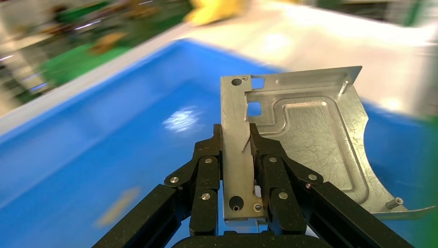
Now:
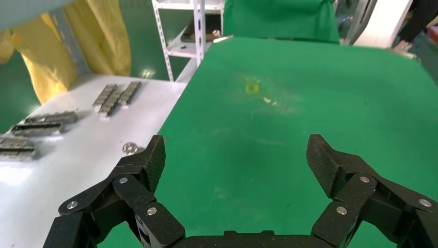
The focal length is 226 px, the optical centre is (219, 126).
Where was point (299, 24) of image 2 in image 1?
out of view
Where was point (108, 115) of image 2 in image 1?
hidden
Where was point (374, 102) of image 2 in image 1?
out of view
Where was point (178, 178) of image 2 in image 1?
out of view
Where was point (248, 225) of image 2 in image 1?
out of view
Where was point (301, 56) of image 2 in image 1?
out of view
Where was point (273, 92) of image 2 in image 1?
out of view
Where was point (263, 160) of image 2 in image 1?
out of view
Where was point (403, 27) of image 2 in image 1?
out of view
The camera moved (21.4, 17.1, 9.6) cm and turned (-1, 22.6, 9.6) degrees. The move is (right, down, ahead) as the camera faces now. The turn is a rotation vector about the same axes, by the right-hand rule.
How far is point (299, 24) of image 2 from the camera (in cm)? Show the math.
Same point in image 1: out of view, so can't triangulate
Depth by eye ≈ 118.4 cm
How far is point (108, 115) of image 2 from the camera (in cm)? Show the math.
Same point in image 1: hidden, so can't triangulate
Depth by eye ≈ 60.4 cm
